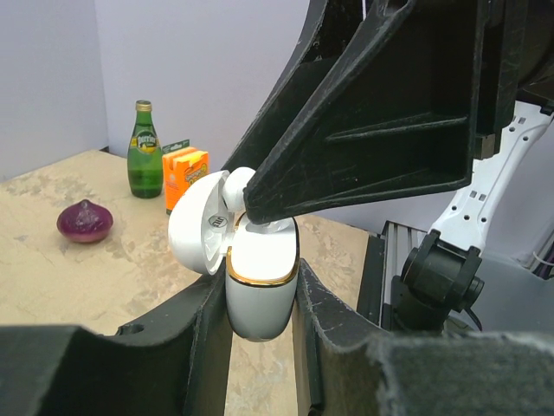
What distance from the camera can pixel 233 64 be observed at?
2.269 feet

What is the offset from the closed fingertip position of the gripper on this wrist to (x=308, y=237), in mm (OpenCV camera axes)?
(59, 27, 508)

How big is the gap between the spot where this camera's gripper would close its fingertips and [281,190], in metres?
0.047

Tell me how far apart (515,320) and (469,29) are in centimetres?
58.0

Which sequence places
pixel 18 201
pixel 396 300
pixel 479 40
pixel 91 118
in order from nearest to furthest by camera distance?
pixel 479 40, pixel 396 300, pixel 18 201, pixel 91 118

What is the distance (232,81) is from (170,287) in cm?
44.5

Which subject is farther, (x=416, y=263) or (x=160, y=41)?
(x=160, y=41)

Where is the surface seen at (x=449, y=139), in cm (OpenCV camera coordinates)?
(5.9, -2.5, 11.8)

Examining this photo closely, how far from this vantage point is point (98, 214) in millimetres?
530

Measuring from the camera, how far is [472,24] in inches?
3.95

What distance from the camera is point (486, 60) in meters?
0.116

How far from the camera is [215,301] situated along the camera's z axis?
9.5 cm

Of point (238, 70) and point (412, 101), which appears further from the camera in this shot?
point (238, 70)

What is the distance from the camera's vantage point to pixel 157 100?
78.6 cm

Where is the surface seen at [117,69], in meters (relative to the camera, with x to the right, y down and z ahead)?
(-0.388, -0.331, 0.785)

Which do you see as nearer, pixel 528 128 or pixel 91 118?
pixel 528 128

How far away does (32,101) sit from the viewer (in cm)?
66.2

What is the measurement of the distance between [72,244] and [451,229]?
55.0 cm

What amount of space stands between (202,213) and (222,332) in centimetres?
3.8

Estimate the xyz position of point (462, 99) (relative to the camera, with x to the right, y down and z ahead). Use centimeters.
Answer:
(5.9, -3.7, 11.0)

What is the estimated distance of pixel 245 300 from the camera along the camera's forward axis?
97 mm

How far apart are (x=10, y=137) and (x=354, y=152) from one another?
769mm

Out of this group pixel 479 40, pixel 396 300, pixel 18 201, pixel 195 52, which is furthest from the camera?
pixel 195 52

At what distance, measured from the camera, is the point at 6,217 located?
558mm

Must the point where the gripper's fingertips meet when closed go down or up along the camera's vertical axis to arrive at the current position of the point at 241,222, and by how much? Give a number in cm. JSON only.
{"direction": "up", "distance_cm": 2.0}

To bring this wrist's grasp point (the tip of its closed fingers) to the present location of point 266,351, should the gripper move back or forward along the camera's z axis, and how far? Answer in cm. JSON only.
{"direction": "forward", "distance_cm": 27.1}

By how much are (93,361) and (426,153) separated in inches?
4.74
